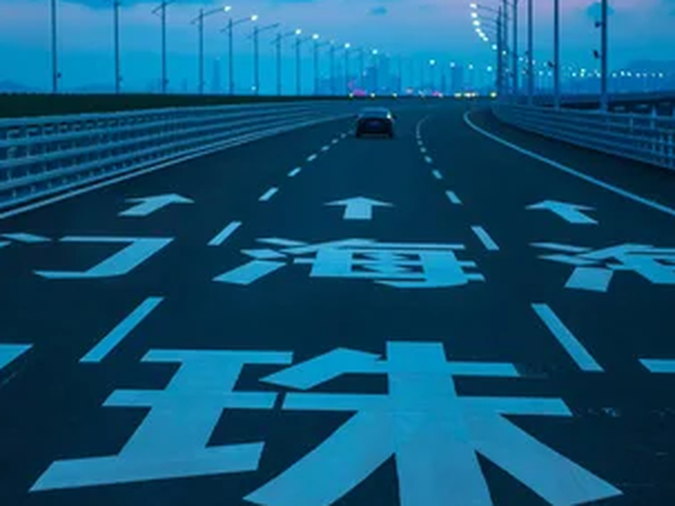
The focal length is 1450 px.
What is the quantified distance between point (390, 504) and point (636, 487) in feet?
3.56

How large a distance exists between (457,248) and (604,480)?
8967 millimetres

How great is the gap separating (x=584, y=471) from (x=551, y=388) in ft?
5.51

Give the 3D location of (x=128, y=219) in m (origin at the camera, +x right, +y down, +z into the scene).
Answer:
(-2.71, -0.43, 18.65)

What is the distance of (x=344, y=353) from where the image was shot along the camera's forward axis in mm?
8962

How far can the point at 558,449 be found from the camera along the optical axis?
6648 mm

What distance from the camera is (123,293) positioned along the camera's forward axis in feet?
38.4

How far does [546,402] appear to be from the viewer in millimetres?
7596

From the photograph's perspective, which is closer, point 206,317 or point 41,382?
point 41,382

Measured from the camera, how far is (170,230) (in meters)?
17.1

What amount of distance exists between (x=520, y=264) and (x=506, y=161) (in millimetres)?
21053

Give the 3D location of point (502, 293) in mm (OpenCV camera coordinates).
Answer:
(1332, 323, 11744)

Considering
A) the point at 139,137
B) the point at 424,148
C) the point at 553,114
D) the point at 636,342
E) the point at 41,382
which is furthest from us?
the point at 553,114

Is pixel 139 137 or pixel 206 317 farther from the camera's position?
pixel 139 137

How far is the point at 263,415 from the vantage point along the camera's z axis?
722 cm

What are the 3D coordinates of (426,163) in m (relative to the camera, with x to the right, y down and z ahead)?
(2.05, -2.06, 33.36)

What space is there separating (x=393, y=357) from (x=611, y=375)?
1.32 meters

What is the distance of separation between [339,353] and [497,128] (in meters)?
58.7

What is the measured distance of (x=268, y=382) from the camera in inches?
317

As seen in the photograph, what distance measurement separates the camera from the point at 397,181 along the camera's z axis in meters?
26.4

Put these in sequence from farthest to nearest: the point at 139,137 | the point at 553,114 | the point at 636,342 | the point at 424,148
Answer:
1. the point at 553,114
2. the point at 424,148
3. the point at 139,137
4. the point at 636,342

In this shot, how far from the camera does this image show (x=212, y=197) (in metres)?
22.6
